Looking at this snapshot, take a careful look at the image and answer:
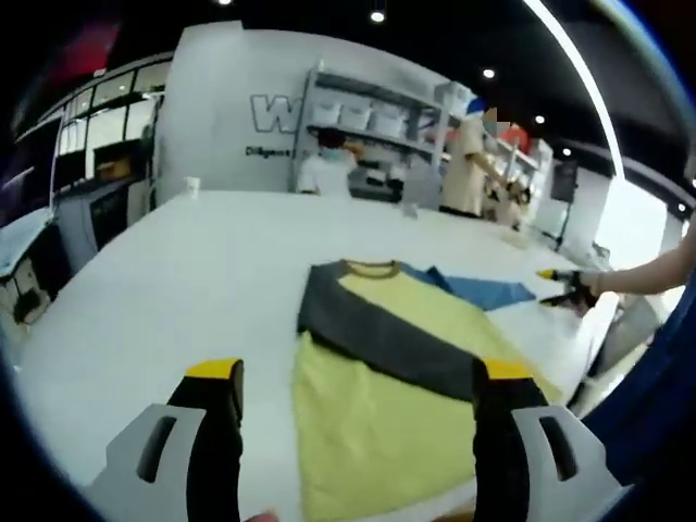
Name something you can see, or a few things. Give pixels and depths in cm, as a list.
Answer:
- small cup (193,185): 77.3 cm
- yellow shirt (392,419): 19.4 cm
- white table (196,272): 35.8 cm
- blue sleeve (484,291): 49.4 cm

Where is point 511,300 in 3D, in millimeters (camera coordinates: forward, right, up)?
(478, 398, -102)

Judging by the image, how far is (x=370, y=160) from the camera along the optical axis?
2.807 m

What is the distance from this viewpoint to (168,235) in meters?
0.461

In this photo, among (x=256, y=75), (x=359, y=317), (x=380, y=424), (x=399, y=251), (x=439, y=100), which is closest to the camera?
(x=380, y=424)

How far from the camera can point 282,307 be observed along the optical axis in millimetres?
334

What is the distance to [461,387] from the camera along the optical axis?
0.770 ft

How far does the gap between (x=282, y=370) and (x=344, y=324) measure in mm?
110

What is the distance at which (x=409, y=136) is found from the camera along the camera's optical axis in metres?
2.822

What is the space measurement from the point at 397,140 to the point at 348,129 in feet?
1.782

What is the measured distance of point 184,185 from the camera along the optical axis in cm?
205.4

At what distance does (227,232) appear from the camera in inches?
21.48

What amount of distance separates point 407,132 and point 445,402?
3.316 meters

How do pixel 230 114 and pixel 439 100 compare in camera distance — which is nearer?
pixel 230 114

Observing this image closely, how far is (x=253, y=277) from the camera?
0.385 meters

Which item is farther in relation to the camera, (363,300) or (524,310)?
(524,310)

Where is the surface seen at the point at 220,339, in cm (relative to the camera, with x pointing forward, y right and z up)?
(24.5, -16.9, -10.1)

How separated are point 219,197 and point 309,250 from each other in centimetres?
63.2
